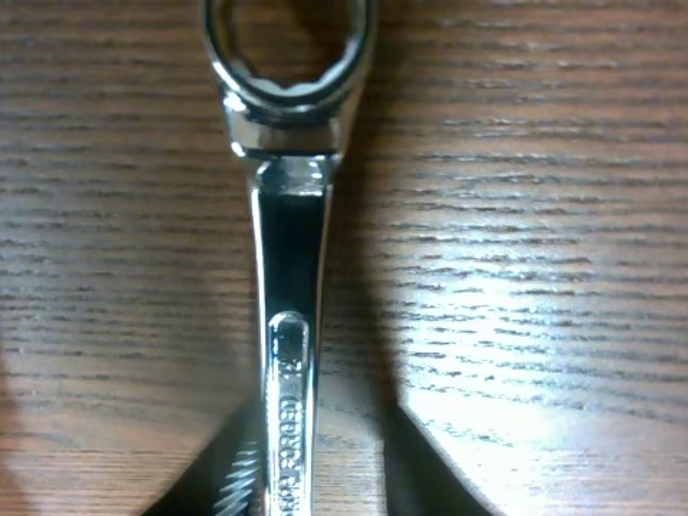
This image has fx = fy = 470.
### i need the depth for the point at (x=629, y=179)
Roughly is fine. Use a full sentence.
The distance from the camera to the point at (x=629, y=179) is 7cm.

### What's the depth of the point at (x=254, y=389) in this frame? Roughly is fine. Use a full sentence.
From the viewpoint of this photo, the point at (x=254, y=389) is 9cm away.

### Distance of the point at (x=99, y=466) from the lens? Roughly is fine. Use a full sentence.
The depth of the point at (x=99, y=466) is 10cm.

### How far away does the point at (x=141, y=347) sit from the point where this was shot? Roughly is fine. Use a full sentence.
The point at (x=141, y=347) lies at roughly 9cm from the camera.

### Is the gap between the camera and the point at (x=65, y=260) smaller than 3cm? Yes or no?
no

